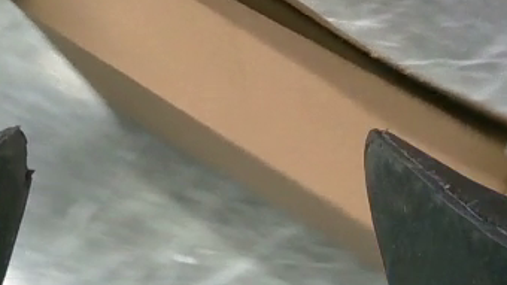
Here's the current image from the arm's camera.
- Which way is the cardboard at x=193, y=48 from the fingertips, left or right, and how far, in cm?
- Approximately 0.7 cm left.
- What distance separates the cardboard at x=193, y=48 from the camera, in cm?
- I'd say 28.8 cm.
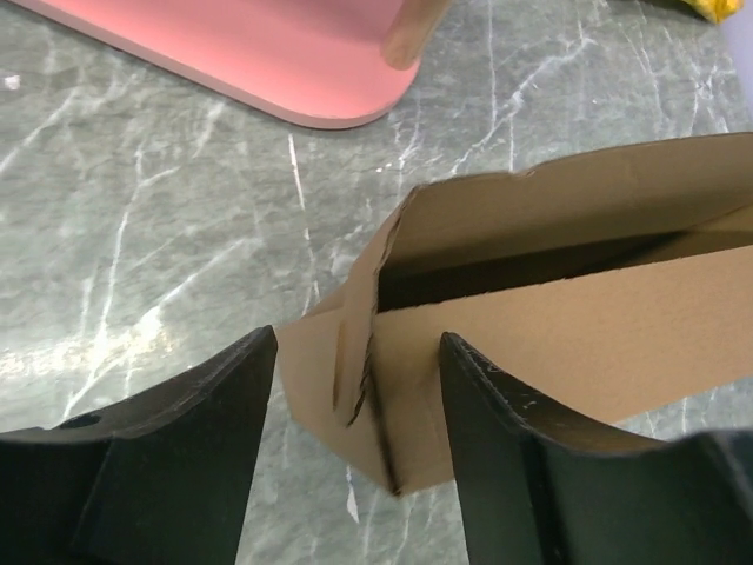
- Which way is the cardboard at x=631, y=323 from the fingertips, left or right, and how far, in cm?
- Approximately 10.9 cm right.
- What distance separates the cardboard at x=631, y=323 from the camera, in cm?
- I'd say 18.4 cm.
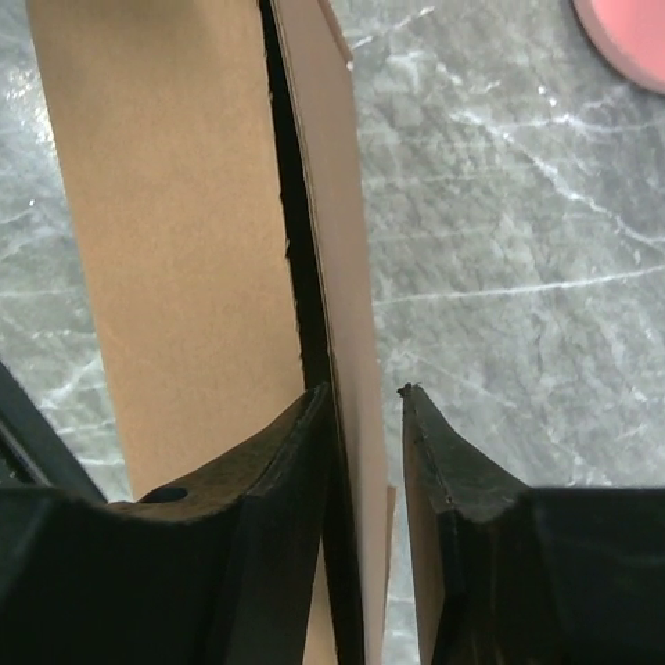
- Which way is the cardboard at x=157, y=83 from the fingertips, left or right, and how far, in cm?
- Approximately 5.0 cm left.
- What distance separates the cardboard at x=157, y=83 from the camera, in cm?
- I'd say 13.1 cm.
